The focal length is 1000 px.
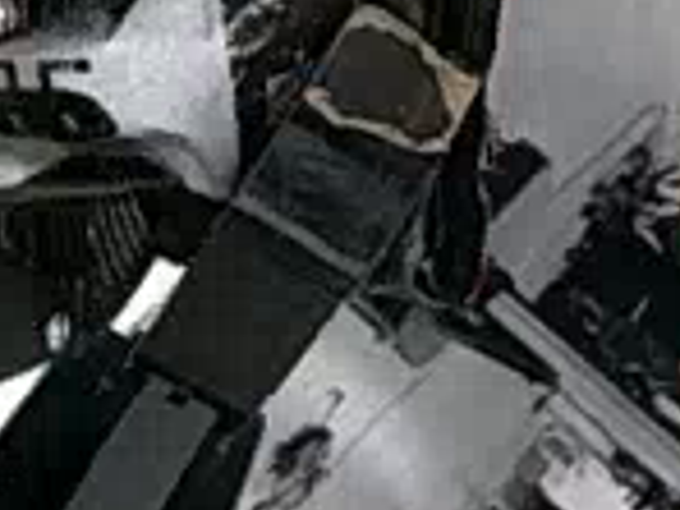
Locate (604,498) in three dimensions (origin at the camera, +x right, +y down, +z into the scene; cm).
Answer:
(165.6, 151.2, 622.5)

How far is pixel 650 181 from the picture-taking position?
4811mm

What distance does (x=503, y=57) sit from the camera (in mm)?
2745

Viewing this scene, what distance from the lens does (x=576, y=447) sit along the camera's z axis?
19.957 feet

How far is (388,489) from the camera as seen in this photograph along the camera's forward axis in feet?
15.485

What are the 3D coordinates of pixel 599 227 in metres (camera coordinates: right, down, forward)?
(1.219, -0.127, 4.565)

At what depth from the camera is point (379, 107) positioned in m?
0.170

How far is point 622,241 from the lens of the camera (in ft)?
14.342

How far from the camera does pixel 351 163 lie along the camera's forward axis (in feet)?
0.561

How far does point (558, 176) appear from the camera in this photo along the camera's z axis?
12.803 ft

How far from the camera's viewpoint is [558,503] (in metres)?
6.388
